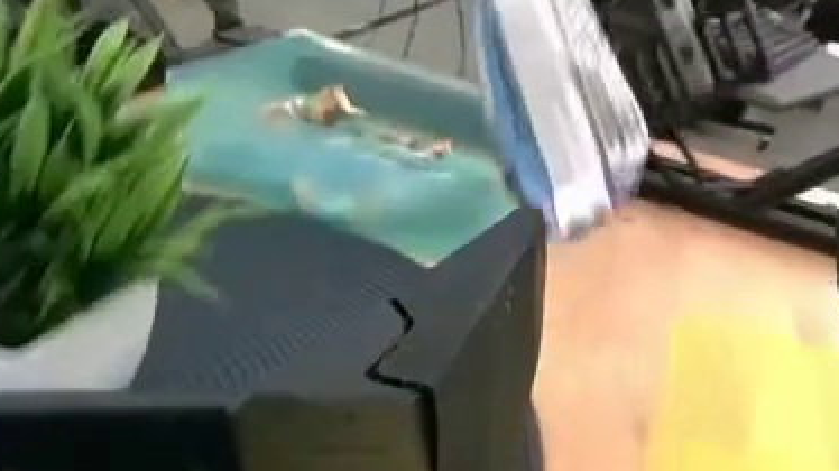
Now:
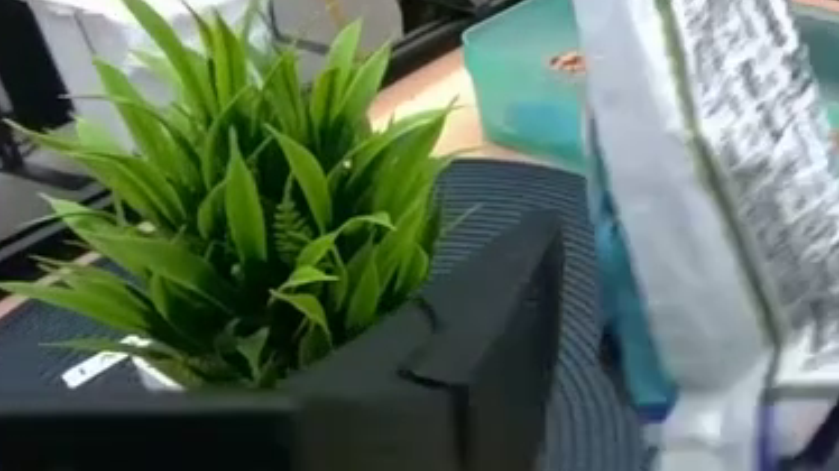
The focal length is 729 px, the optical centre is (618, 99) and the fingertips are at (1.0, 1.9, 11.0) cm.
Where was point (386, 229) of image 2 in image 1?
[142, 177]
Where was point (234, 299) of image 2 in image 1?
[5, 209]
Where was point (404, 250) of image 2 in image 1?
[155, 195]
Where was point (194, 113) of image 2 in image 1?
out of view
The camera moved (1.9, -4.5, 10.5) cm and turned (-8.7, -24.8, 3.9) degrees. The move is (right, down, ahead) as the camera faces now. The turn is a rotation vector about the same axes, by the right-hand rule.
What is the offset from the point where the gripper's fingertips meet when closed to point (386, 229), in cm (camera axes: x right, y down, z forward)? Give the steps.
Same point in image 1: (142, 177)
Lens distortion: small
Without the rotation = (142, 177) rotated by (8.7, 24.8, -3.9) degrees = (514, 78)
Disparity in y = 78 − 229 = -151 px
Pixels from centre = 78 − 99 = -21 px
Depth = (focal length × move down − pixels from centre × move ahead) ÷ disparity = (729 × (-4.5) − (-21) × 10.5) ÷ (-151) = (-3280.5 − (-220.5)) ÷ (-151) = -3060 ÷ (-151) = 20.3 cm
Right of the camera = (x − centre x) × depth ÷ focal length = (386 − 618) × 20.3 ÷ 729 = -6.5 cm
Down from the camera = (y − centre y) × depth ÷ focal length = (229 − 99) × 20.3 ÷ 729 = 3.6 cm
From the fingertips = (right, down, depth) − fingertips = (-6.5, 3.6, 20.3) − (1.0, 1.9, 11.0) = (-7.5, 1.7, 9.3) cm
If I closed now, would that point be between the fingertips? no
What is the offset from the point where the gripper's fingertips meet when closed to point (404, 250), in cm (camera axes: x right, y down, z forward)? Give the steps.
Same point in image 1: (155, 195)
Lens distortion: small
Without the rotation = (155, 195) rotated by (8.7, 24.8, -3.9) degrees = (526, 93)
Disparity in y = 93 − 250 = -157 px
Pixels from centre = 93 − 99 = -6 px
Depth = (focal length × move down − pixels from centre × move ahead) ÷ disparity = (729 × (-4.5) − (-6) × 10.5) ÷ (-157) = (-3280.5 − (-63)) ÷ (-157) = -3217.5 ÷ (-157) = 20.5 cm
Right of the camera = (x − centre x) × depth ÷ focal length = (404 − 618) × 20.5 ÷ 729 = -6.0 cm
Down from the camera = (y − centre y) × depth ÷ focal length = (250 − 99) × 20.5 ÷ 729 = 4.2 cm
From the fingertips = (right, down, depth) − fingertips = (-6.0, 4.2, 20.5) − (1.0, 1.9, 11.0) = (-7.0, 2.3, 9.5) cm
If I closed now, would that point be between the fingertips? no
